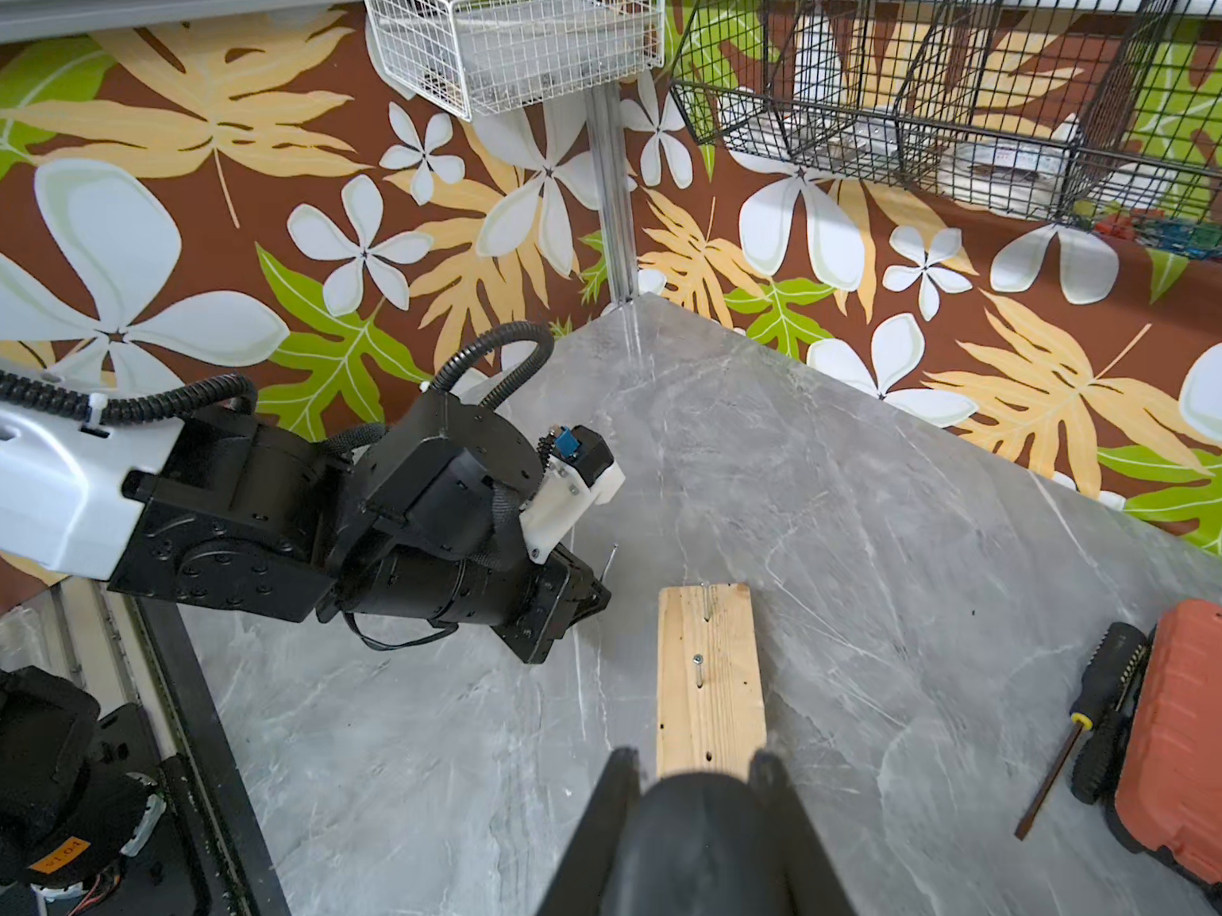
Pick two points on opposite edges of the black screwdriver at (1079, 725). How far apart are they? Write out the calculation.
Physical size ≈ 18.6 cm
Edges: (1016, 837), (1135, 628)
Size in pixels = sqrt((1135 - 1016)^2 + (837 - 628)^2) = 241 px
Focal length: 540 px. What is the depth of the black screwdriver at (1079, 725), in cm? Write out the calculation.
Depth = focal length * physical size / size in pixels = 540 * 18.6 / 241 = 41.7 cm
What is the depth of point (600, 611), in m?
0.456
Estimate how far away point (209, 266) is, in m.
0.521
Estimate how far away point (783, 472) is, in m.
0.605
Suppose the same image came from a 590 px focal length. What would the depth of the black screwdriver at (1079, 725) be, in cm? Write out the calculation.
Depth = focal length * physical size / size in pixels = 590 * 18.6 / 241 = 45.5 cm
